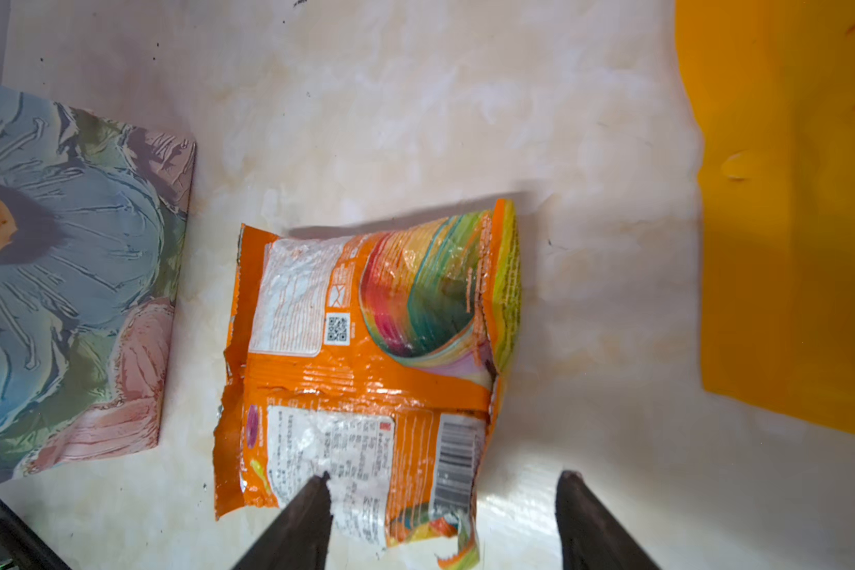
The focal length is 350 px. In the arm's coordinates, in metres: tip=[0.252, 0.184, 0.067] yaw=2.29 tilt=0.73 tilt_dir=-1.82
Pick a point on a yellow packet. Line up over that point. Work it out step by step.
Yellow packet: pixel (818, 87)
Where the gripper would land: (465, 467)
Offset right in the picture ≈ 0.093 m
Offset up in the picture ≈ 0.094 m
Picture right, in the arm's axes = (cos(yaw), sin(yaw)) = (cos(2.29), sin(2.29)) = (-0.659, 0.752)
Picture up, in the arm's axes = (-sin(yaw), cos(yaw)) = (-0.752, -0.659)
Move = offset right × picture right + offset up × picture up = 0.093 × (-0.659, 0.752) + 0.094 × (-0.752, -0.659) = (-0.132, 0.008) m
New position = tip + move = (0.252, 0.184) + (-0.132, 0.008) = (0.120, 0.192) m
Distance to move = √((-0.132)² + 0.008²) = 0.132 m
Lined up before moving (within 0.02 m)? 0.132 ≥ 0.02, so no
